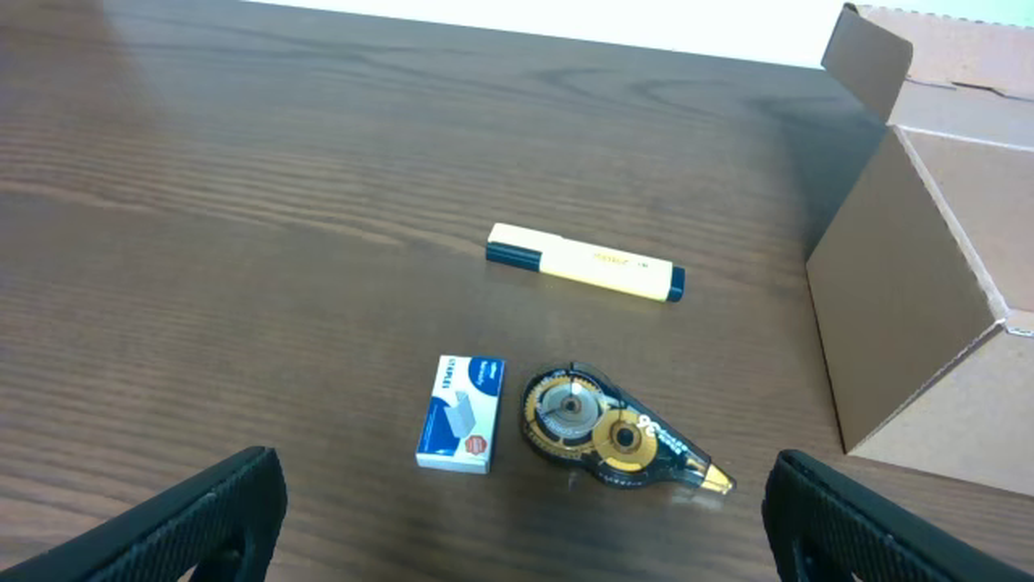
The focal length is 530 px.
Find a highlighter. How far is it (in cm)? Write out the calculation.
Location: (640, 275)
Edges: (489, 240), (684, 285)
Apparent span = √((684 − 489)² + (285 − 240)²) = 200 px
True span ≈ 11.6 cm
Distance = focal length × true span / apparent span = 530 × 11.6 / 200 = 30.7 cm
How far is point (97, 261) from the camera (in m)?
0.297
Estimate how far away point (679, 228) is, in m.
0.349
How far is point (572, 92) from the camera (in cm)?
47.1
